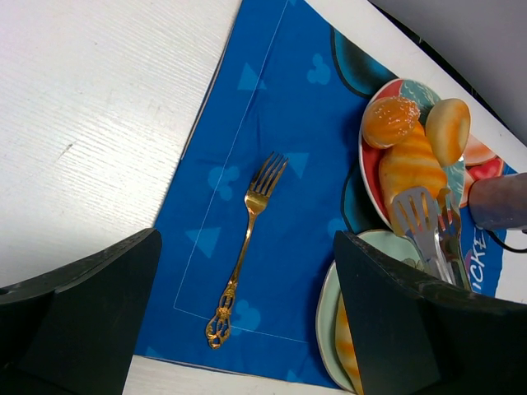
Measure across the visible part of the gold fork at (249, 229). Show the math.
Actual span: about 20.6 cm
Endpoints: (210, 345), (275, 153)
Apparent span = sqrt((275 - 210)^2 + (345 - 153)^2) = 203 px
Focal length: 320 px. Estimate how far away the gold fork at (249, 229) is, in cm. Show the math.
Distance = focal length * actual span / apparent span = 320 * 20.6 / 203 = 32.5 cm
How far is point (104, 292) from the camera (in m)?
0.097
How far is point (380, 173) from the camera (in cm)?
39.3
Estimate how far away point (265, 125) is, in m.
0.346
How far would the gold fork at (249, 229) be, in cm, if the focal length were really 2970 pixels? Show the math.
Distance = focal length * actual span / apparent span = 2970 * 20.6 / 203 = 301.4 cm
